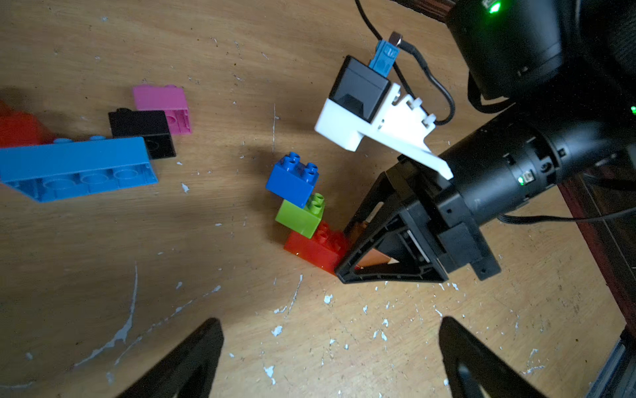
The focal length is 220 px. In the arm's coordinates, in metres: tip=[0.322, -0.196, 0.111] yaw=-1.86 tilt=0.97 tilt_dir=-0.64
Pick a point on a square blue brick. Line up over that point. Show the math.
Square blue brick: at (292, 181)
Spot straight below the gripper: (268, 317)
Gap right in the image ≈ -0.008 m (as if seen from straight overhead; perspective puts the point's pixel right of the landing spot)
Gap up in the image ≈ 0.082 m
Image right, in the arm's axes = (cos(yaw), sin(yaw)) = (cos(-1.86), sin(-1.86)) = (-0.285, -0.958)
Image up, in the arm's axes = (-sin(yaw), cos(yaw)) = (0.958, -0.285)
Move = gap right × image right + gap up × image up = -0.008 × (-0.285, -0.958) + 0.082 × (0.958, -0.285) = (0.081, -0.016) m
Target = tip + move = (0.322, -0.196) + (0.081, -0.016) = (0.403, -0.212) m
Length of the move = √(0.081² + (-0.016)²) = 0.083 m
Lined up already (within 0.02 m)? 0.083 ≥ 0.02, so no
